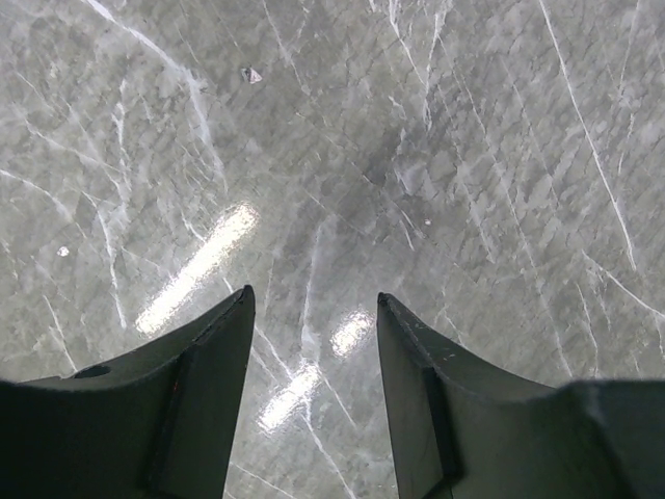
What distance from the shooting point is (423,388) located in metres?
0.078

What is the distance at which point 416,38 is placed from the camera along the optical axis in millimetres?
285

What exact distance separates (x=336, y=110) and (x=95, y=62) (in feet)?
0.536

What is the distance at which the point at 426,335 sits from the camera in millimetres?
101

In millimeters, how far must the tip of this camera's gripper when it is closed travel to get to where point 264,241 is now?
148

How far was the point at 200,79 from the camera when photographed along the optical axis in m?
0.274

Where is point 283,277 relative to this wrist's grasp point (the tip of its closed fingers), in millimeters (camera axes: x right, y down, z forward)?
(-29, 0, 144)

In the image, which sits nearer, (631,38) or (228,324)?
(228,324)

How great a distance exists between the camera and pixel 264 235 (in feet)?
0.948

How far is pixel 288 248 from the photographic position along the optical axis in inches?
11.47

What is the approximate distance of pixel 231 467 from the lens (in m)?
0.303

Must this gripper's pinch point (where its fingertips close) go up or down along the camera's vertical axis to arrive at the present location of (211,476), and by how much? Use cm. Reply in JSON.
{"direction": "down", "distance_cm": 3.8}

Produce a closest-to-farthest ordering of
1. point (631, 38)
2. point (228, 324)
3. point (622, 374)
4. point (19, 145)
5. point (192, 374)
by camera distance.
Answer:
point (192, 374), point (228, 324), point (19, 145), point (631, 38), point (622, 374)

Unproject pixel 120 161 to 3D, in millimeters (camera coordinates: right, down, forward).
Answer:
(-144, -62, 275)

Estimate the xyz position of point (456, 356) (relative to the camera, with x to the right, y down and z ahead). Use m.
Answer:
(0.027, 0.023, 0.089)

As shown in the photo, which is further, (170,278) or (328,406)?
(328,406)

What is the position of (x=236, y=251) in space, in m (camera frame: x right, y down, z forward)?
(-0.067, -0.001, 0.288)

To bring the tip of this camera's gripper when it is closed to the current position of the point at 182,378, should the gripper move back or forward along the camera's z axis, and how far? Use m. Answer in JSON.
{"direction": "back", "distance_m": 0.069}

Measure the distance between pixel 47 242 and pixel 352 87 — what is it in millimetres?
236

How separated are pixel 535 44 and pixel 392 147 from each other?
0.130 meters

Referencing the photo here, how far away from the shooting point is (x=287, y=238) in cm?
29.1

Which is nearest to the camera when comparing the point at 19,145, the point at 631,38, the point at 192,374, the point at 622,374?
the point at 192,374

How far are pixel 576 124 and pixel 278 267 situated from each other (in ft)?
0.808

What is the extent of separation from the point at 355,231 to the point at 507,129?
0.444ft

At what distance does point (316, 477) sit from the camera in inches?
12.24

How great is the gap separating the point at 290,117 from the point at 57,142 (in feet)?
0.515

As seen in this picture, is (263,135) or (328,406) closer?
(263,135)
